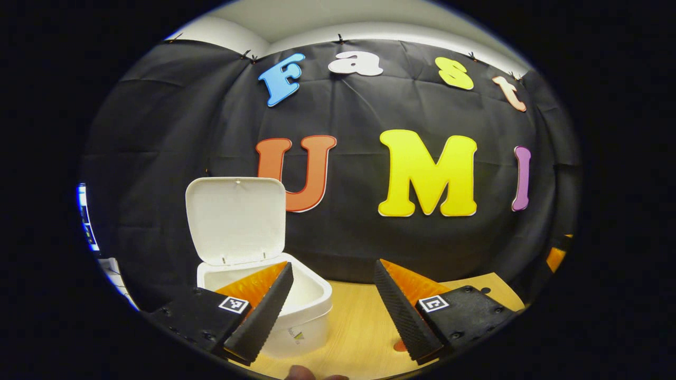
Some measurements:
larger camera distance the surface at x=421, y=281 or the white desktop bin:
white desktop bin
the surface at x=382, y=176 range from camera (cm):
52.1
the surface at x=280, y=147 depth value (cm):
60.5
